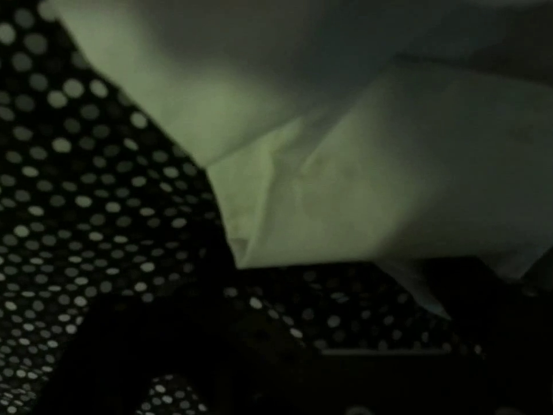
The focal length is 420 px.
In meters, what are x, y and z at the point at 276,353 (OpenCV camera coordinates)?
(0.000, 0.030, 0.086)

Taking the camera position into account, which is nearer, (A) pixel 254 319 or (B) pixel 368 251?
(A) pixel 254 319

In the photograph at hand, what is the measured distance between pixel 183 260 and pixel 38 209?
51 millimetres

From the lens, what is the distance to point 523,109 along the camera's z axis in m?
0.108

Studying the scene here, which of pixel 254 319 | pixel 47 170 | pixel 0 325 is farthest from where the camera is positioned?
pixel 0 325

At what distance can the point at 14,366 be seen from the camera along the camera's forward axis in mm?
189

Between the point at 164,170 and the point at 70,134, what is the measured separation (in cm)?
2.9

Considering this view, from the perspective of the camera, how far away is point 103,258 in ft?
0.489

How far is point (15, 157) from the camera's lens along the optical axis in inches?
4.85

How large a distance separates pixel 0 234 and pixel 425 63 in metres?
0.144

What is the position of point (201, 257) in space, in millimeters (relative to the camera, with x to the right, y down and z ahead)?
(-25, 17, 141)

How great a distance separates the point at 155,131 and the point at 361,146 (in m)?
0.057

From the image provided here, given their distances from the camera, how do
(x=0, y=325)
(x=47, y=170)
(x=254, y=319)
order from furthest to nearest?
(x=0, y=325), (x=47, y=170), (x=254, y=319)

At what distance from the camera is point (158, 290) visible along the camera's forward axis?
154 mm

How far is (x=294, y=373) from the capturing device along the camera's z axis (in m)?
0.080

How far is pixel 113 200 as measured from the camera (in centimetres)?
13.4

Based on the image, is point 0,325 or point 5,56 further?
point 0,325

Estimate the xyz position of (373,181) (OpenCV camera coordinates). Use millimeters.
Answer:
(26, -7, 116)

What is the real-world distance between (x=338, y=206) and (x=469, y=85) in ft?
0.143

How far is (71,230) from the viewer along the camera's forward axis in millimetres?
140

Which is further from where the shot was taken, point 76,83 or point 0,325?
point 0,325

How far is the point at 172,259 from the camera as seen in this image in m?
0.148

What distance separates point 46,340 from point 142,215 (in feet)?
0.282
